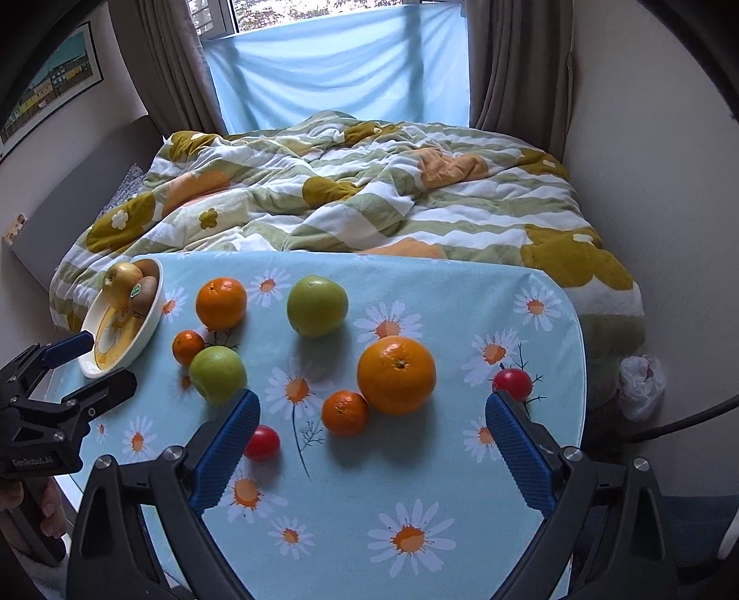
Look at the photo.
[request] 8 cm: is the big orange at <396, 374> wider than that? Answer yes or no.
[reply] No
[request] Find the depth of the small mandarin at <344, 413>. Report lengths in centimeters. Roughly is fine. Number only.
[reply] 19
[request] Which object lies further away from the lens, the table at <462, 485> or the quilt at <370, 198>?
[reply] quilt
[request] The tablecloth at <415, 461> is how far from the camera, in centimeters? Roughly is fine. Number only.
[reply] 19
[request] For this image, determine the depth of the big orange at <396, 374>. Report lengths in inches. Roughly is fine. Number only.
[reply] 7
